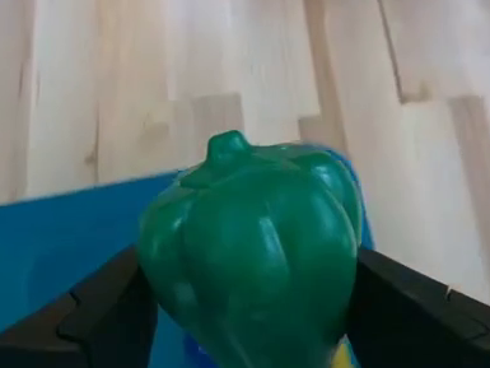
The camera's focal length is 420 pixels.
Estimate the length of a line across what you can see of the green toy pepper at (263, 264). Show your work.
Physical size ≈ 4.4 cm
Endpoints: (139, 242), (353, 281)
Size in the image = √((353 - 139)² + (281 - 242)²) = 218 px
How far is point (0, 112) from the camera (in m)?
0.267
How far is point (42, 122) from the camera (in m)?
0.260
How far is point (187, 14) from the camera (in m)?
0.265
